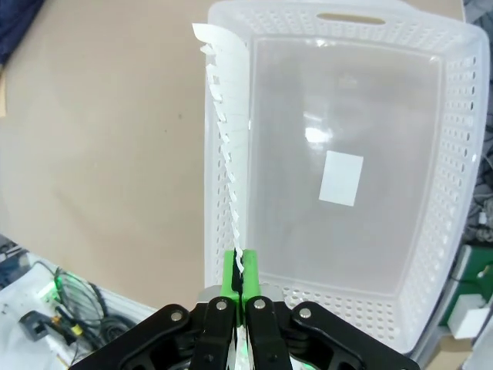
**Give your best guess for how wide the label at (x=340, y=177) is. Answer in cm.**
3.6 cm

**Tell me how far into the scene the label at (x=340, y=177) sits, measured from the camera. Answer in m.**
0.259 m

